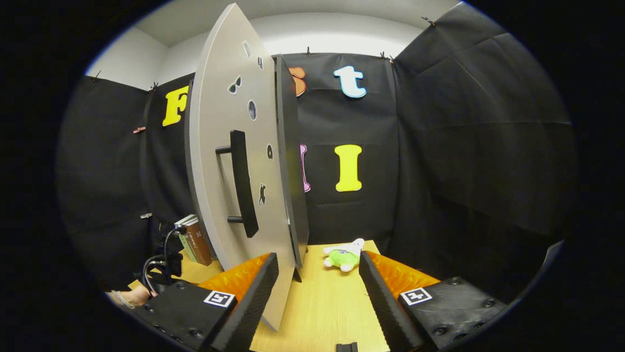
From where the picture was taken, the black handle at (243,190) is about 19 cm away.
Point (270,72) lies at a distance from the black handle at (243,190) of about 41 cm.
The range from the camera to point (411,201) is 93 cm.
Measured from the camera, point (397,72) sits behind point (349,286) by 33 cm.
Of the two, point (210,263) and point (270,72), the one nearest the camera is point (270,72).
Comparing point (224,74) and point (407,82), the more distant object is point (407,82).
